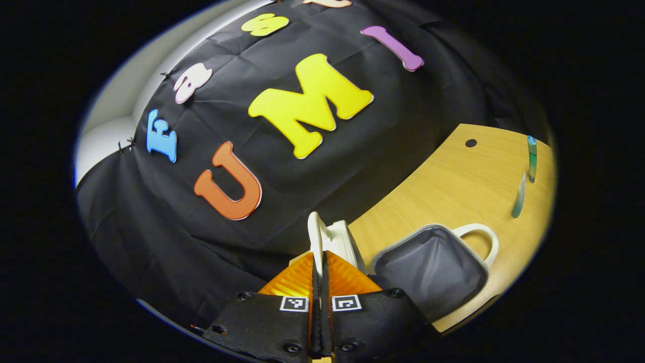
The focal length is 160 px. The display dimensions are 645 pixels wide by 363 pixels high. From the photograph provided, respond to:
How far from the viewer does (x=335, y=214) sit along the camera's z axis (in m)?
0.582

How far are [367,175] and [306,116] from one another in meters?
0.299

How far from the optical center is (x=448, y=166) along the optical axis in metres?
0.422

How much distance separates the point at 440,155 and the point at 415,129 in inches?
6.26

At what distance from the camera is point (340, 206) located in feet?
1.871

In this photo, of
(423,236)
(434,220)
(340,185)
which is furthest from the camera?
(340,185)

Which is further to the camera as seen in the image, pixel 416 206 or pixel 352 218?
pixel 352 218

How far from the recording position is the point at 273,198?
55.8cm

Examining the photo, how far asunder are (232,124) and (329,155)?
0.368 meters

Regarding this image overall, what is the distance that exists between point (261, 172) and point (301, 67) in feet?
1.430

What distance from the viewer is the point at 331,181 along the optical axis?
53.5cm

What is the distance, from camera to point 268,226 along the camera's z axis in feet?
1.971

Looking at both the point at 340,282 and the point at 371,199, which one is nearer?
the point at 340,282

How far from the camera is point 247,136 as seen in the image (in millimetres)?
480

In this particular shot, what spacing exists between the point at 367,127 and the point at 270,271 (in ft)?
2.887

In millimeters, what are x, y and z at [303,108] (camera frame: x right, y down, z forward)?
(-58, -268, 449)

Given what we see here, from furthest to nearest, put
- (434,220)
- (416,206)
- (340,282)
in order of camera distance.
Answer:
(416,206)
(434,220)
(340,282)

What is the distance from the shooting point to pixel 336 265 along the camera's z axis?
0.112 m

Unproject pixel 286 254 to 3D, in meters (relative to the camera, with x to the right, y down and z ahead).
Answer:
(-0.162, 0.376, 0.659)

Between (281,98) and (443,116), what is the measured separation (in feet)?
2.009

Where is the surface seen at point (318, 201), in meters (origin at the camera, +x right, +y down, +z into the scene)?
(-0.013, 0.073, 0.561)

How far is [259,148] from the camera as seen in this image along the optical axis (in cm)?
49.6

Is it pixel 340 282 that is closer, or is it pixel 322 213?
pixel 340 282
